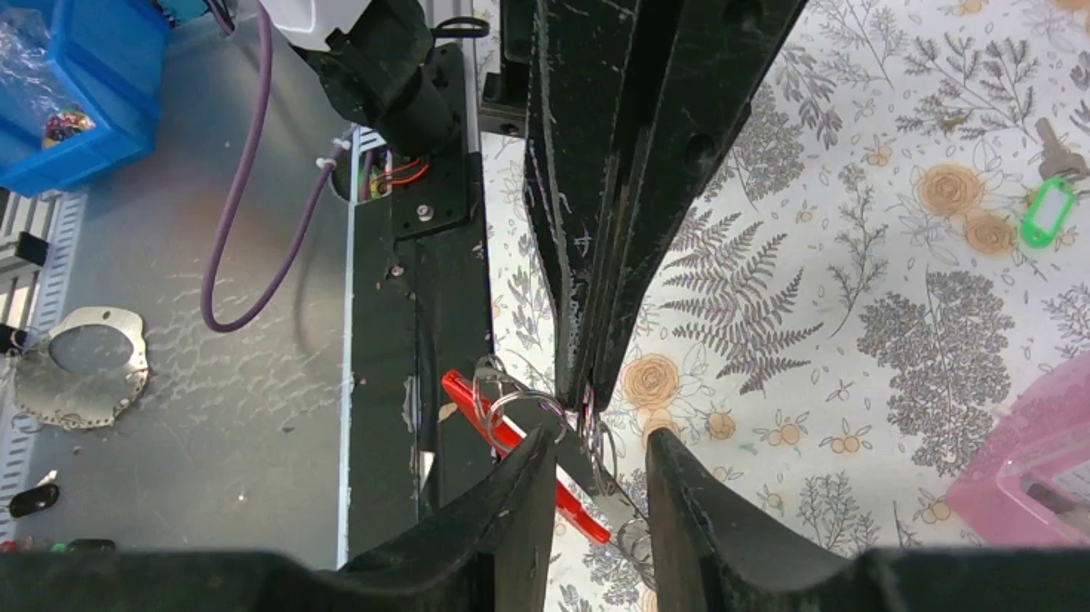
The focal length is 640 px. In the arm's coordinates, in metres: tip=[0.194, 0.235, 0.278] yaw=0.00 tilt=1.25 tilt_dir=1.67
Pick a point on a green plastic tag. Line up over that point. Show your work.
Green plastic tag: pixel (1053, 200)
Going straight down, the gripper lands at: (728, 544)
Offset right in the picture ≈ 0.219 m
Offset up in the picture ≈ 0.204 m
Picture right, in the arm's axes = (cos(yaw), sin(yaw)) = (cos(0.00), sin(0.00)) = (1.000, 0.000)
Picture up, in the arm's axes = (-sin(yaw), cos(yaw)) = (0.000, 1.000)
Move = offset right × picture right + offset up × picture up = 0.219 × (1.000, 0.000) + 0.204 × (0.000, 1.000) = (0.219, 0.204) m
Goal = tip + move = (0.194, 0.235) + (0.219, 0.204) = (0.413, 0.439) m
Length of the move = √(0.219² + 0.204²) = 0.299 m
Lined up to begin with (within 0.02 m)? 0.299 ≥ 0.02, so no
